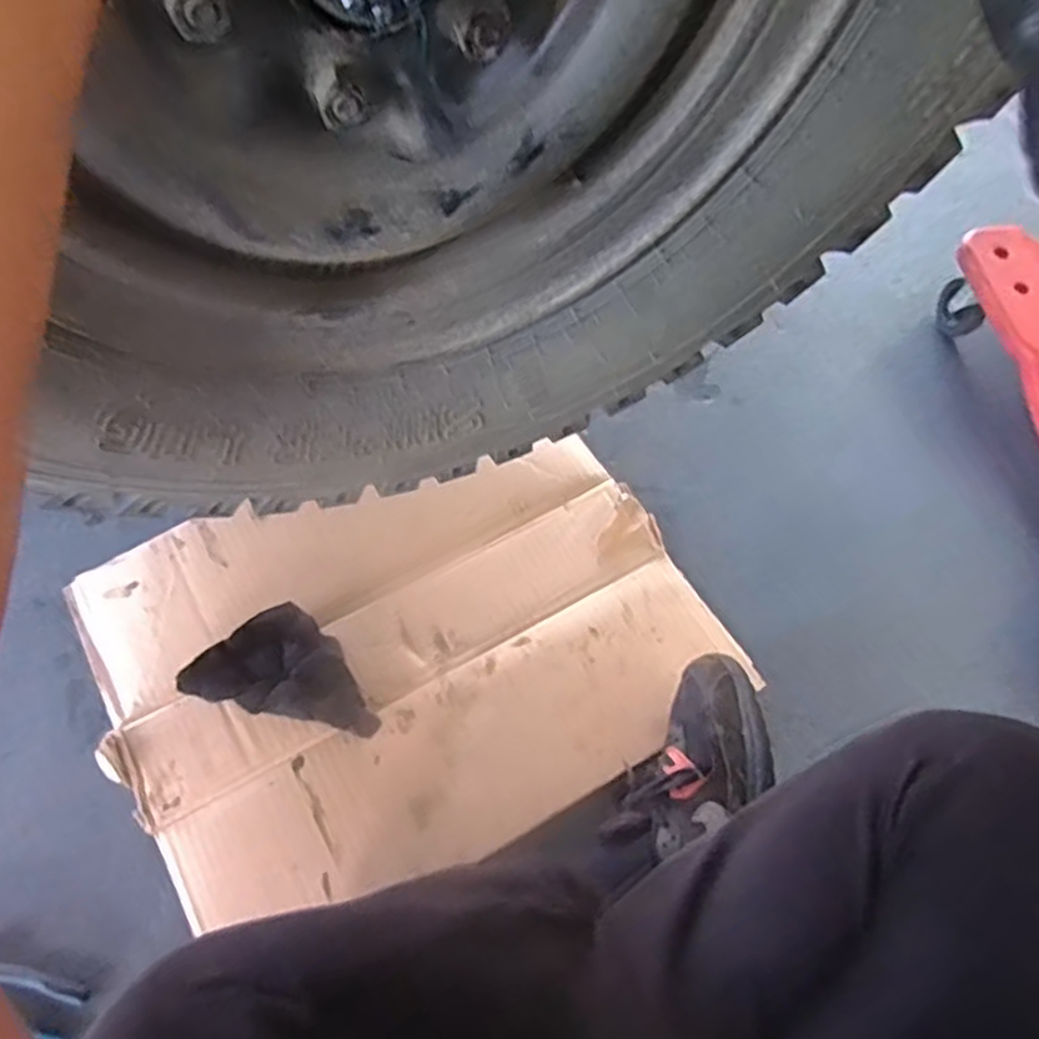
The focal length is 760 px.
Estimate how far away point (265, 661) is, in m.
0.716
